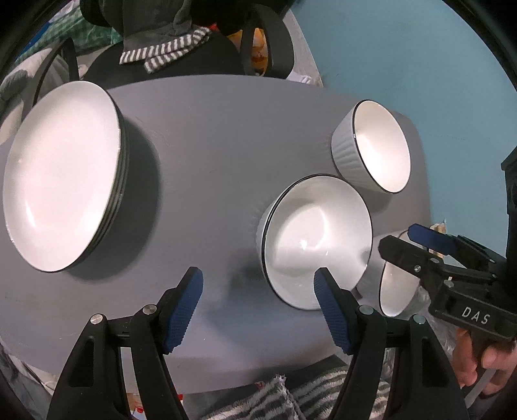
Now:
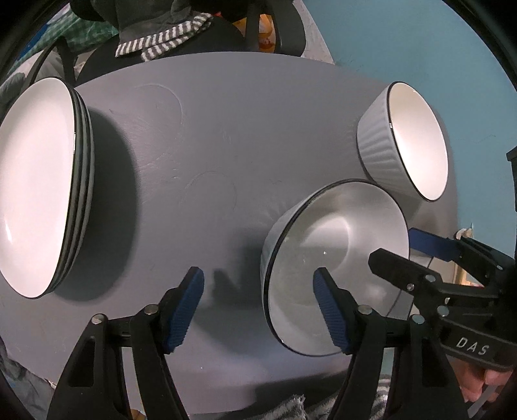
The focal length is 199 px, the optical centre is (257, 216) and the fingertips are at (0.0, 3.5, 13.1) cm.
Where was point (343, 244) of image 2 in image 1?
[319, 229]
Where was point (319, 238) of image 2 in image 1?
[298, 226]
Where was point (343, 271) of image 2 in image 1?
[318, 254]
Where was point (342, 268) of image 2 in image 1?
[317, 251]
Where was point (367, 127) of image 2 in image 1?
[338, 137]
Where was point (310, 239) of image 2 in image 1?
[291, 227]
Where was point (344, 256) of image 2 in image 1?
[320, 241]
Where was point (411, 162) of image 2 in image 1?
[378, 163]
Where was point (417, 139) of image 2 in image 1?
[384, 144]
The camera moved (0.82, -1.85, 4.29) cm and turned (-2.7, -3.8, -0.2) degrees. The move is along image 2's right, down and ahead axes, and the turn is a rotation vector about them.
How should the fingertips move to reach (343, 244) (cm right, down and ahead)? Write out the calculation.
Match in image 1: (319, 229)
Lens distortion: small
With the camera's turn undone = (319, 229) rotated by (2.7, 3.8, 0.2) degrees = (334, 220)
Disparity in y = 220 - 244 = -24 px
Pixels from centre = 220 - 216 = 4 px
Depth = (focal length · move down - pixels from centre · move ahead) / disparity = (199 · (-1.85) - 4 · 4.29) / (-24) = (-368.15 - 17.16) / (-24) = -385.31 / (-24) = 16.1 cm
Right of the camera ≈ 7.5 cm
Down from the camera ≈ 2.4 cm
Offset = (right, down, depth) - fingertips = (7.5, 2.4, 16.1) - (0.0, 3.5, 13.1) = (7.5, -1.1, 3.0) cm
Would the fingertips close on that exact spot? no
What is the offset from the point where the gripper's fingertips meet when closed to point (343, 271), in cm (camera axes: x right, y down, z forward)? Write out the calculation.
Match in image 1: (318, 254)
Lens distortion: too large to triangulate
Depth by eye ≈ 15.5 cm
Right of the camera ≈ 7.4 cm
Down from the camera ≈ 4.7 cm
Offset = (right, down, depth) - fingertips = (7.4, 4.7, 15.5) - (0.0, 3.5, 13.1) = (7.4, 1.2, 2.4) cm
Would the fingertips close on that exact spot? no
